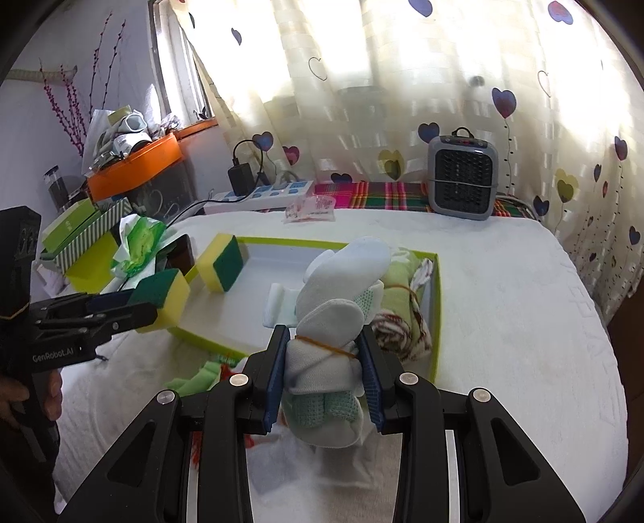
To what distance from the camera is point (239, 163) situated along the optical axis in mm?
490

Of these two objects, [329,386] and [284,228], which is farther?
[284,228]

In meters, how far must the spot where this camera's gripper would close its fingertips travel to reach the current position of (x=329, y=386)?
0.040

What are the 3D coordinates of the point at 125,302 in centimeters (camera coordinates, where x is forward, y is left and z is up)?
(18.0, 18.4, -3.1)

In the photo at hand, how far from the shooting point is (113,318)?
0.409 ft

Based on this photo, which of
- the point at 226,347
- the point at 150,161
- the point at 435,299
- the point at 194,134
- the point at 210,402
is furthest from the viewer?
the point at 194,134

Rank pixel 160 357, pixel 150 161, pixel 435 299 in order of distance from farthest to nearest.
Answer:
pixel 150 161 > pixel 160 357 > pixel 435 299

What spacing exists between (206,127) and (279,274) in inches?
20.38

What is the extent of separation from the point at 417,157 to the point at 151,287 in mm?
495

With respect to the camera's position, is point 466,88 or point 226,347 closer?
point 226,347

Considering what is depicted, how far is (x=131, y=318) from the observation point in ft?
0.450

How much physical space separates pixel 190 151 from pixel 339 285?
67.8cm

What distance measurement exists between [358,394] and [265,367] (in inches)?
1.67

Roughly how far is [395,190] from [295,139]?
0.804 feet

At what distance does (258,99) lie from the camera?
41.5cm

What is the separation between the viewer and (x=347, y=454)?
0.448ft

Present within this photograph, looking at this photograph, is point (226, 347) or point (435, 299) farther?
point (435, 299)

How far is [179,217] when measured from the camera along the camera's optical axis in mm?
578

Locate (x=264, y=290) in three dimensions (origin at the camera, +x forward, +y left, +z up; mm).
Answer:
(279, 64, -23)

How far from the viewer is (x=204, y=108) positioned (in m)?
0.506

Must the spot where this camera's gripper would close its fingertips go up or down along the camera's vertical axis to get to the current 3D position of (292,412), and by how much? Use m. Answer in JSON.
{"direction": "down", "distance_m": 0.023}

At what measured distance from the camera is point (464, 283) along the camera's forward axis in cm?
24.4

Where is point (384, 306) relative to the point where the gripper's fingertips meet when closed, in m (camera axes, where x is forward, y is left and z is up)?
(0.048, -0.046, 0.010)

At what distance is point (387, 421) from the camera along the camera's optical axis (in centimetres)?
6.4

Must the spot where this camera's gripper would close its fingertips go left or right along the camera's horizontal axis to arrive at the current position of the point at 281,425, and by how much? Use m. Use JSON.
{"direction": "left", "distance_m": 0.029}

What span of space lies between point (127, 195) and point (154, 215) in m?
0.103

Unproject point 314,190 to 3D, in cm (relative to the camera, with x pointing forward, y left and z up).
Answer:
(50.9, 1.3, 17.0)
